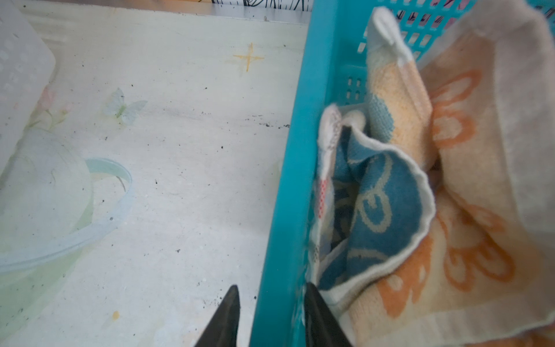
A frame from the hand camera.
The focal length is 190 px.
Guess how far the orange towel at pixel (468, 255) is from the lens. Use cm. 10.7 cm
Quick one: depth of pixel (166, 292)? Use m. 0.170 m
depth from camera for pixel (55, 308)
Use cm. 17.0 cm
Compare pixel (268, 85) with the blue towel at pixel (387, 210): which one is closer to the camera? The blue towel at pixel (387, 210)
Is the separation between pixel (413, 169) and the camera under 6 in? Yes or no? Yes
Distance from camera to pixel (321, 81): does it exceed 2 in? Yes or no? Yes
